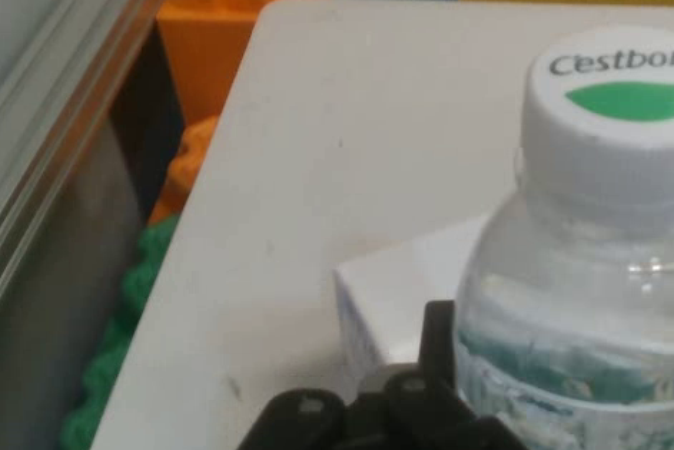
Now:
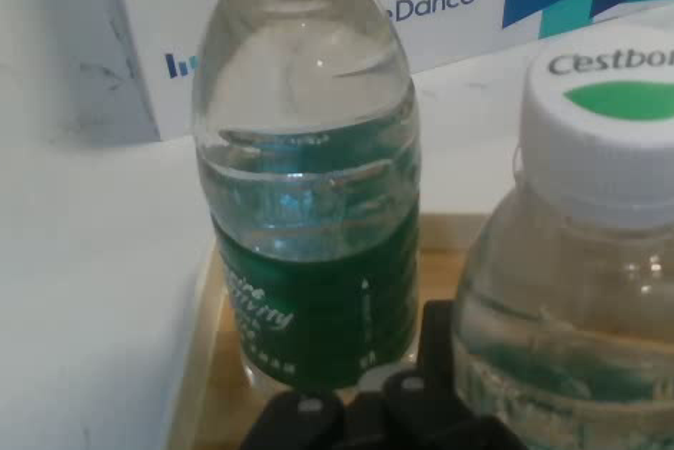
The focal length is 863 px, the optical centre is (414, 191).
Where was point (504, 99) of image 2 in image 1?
out of view
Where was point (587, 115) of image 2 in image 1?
moved
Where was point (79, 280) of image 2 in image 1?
out of view
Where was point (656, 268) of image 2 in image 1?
moved
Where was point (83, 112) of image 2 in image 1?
out of view
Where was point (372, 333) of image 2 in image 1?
out of view
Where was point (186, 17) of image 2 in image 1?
out of view
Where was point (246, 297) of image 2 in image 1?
out of view
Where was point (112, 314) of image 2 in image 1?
out of view
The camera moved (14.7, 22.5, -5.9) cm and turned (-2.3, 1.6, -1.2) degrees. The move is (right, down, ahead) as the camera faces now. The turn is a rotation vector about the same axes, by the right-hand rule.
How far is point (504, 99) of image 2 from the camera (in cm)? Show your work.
In image 1: out of view, so can't triangulate
Depth by eye ≈ 43.1 cm
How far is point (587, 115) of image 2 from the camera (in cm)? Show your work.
In image 1: it moved, so can't triangulate
Depth by eye ≈ 13.2 cm
